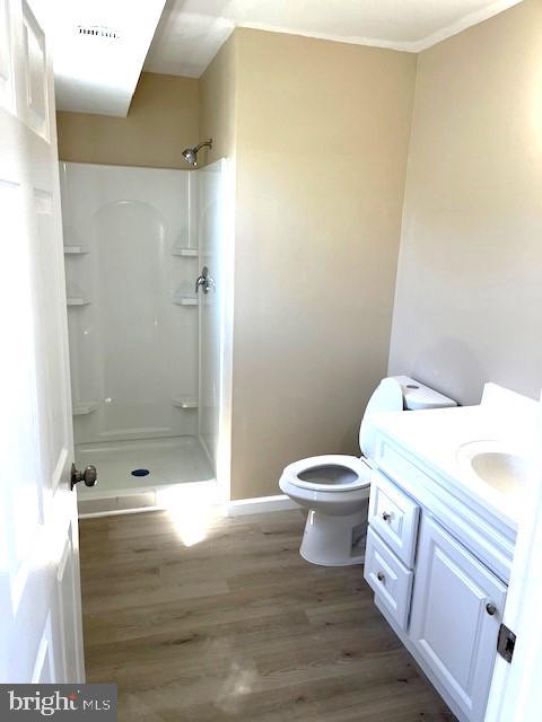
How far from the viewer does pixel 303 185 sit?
8.96 feet

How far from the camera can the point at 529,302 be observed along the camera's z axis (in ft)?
6.77

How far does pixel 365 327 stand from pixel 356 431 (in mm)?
593

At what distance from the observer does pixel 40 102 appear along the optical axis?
1.12 m

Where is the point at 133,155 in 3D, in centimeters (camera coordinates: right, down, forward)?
(-85, -128, 346)

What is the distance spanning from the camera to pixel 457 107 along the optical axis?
2.41 meters

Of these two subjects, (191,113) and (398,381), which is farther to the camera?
(191,113)

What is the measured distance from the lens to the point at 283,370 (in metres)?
2.94

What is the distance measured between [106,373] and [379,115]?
2.33m

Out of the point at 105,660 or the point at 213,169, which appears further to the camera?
the point at 213,169

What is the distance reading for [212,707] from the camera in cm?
187

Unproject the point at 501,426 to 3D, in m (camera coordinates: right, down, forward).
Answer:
(0.88, 0.25, 2.12)

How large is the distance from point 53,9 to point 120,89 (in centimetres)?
101

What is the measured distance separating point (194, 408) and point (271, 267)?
151 cm

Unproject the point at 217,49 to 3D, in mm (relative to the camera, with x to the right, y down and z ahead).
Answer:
(-272, -1585, 2818)

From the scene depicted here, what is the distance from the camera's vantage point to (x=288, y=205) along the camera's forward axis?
8.97ft

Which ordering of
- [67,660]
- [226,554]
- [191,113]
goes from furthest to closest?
1. [191,113]
2. [226,554]
3. [67,660]

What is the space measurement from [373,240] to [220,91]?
1.09 metres

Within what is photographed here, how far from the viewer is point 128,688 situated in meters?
1.93

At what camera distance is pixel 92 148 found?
339 cm

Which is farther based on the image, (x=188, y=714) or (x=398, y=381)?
(x=398, y=381)

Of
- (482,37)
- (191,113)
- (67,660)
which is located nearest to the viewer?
(67,660)

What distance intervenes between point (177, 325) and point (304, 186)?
1.48 m
